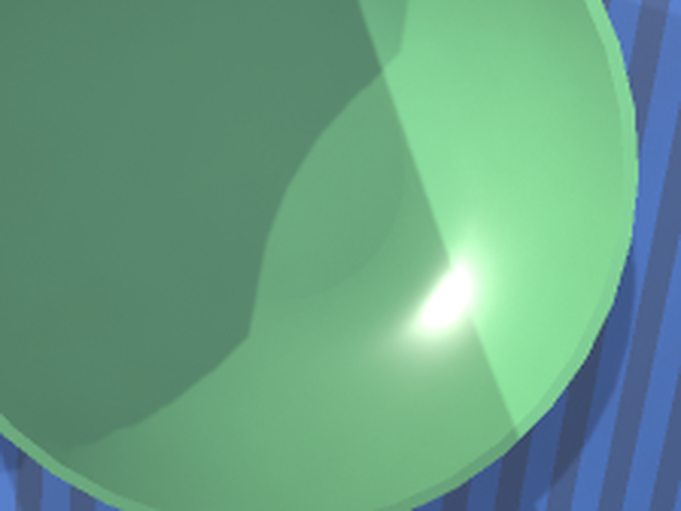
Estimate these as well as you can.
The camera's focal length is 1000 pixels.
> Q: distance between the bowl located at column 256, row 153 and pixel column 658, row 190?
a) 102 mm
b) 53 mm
a) 102 mm
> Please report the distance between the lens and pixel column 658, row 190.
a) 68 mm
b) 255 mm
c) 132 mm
b) 255 mm
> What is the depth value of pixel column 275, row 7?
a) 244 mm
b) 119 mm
a) 244 mm
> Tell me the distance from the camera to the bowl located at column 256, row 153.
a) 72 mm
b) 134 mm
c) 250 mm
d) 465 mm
c) 250 mm
